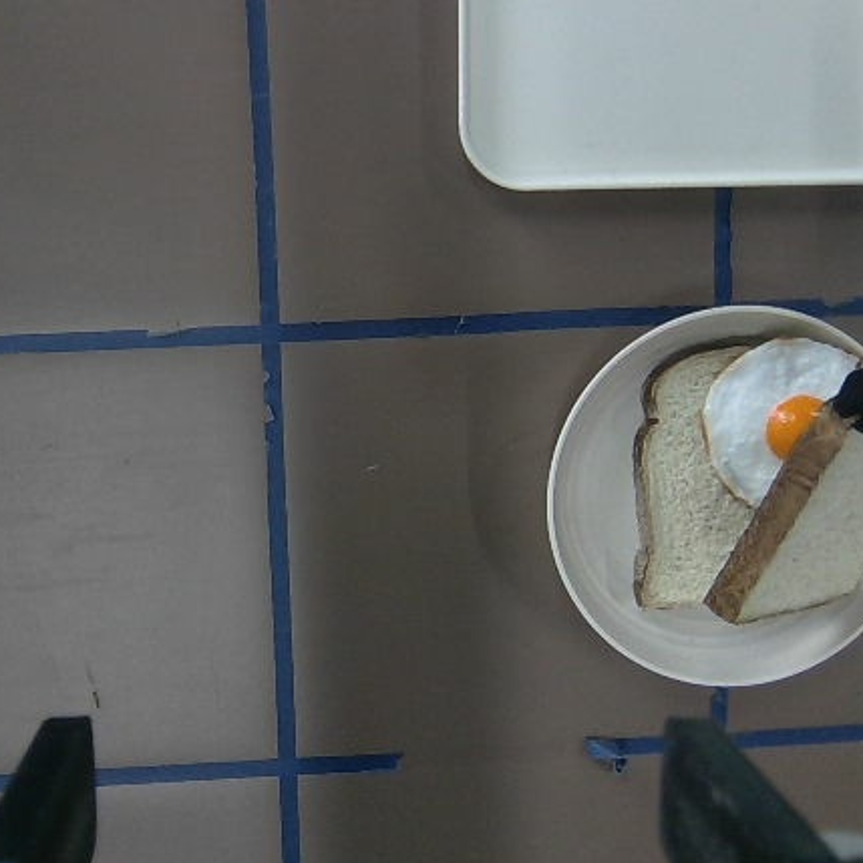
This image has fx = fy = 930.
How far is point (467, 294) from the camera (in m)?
0.491
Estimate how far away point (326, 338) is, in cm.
49.1
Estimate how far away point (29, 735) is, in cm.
50.9
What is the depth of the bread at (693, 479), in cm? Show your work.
True size: about 13.2 cm
Edges: (693, 353), (693, 604)
Apparent size = 604 - 353 = 251 px
Depth = focal length * true size / apparent size = 930 * 13.2 / 251 = 48.9 cm
